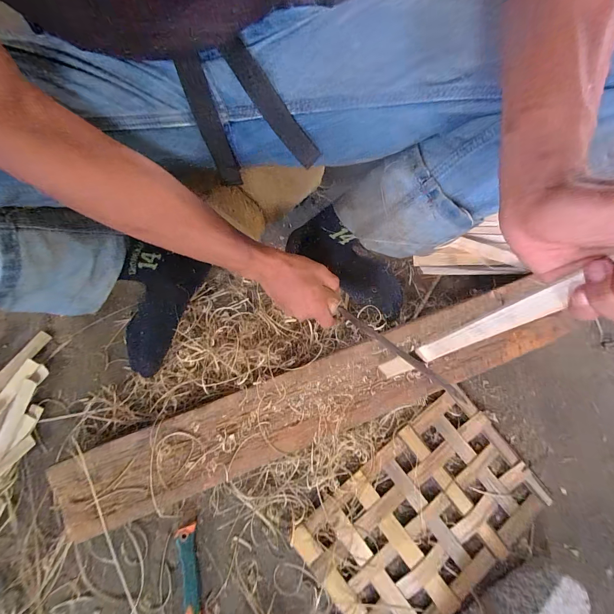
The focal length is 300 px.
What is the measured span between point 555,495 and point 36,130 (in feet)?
2.497

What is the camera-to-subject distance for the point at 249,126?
317mm

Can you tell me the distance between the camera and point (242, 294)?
522 mm

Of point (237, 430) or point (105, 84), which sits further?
point (237, 430)

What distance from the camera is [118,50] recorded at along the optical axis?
0.250 metres

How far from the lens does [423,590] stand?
16.90 inches

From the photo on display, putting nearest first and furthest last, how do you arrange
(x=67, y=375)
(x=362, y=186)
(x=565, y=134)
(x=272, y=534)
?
(x=565, y=134) → (x=362, y=186) → (x=272, y=534) → (x=67, y=375)

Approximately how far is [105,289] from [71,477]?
10.48 inches

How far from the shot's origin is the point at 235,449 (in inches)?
16.89

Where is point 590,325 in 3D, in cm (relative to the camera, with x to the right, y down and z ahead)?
(50.0, 3.2, 52.3)

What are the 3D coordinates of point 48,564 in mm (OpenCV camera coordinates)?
(-372, 371, 427)

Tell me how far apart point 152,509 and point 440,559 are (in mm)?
422

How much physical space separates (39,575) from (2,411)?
9.56 inches

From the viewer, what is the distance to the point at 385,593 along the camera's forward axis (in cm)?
42.7

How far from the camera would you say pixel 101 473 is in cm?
41.2

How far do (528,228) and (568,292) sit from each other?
2.42 inches

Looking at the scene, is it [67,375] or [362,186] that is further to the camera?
[67,375]

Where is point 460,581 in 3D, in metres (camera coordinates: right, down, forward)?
(0.224, 0.400, 0.432)

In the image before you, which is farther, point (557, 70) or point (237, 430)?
point (237, 430)

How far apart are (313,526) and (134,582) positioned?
26.8 cm

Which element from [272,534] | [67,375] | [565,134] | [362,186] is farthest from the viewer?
[67,375]

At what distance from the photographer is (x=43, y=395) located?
0.480 meters

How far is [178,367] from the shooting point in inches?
19.35
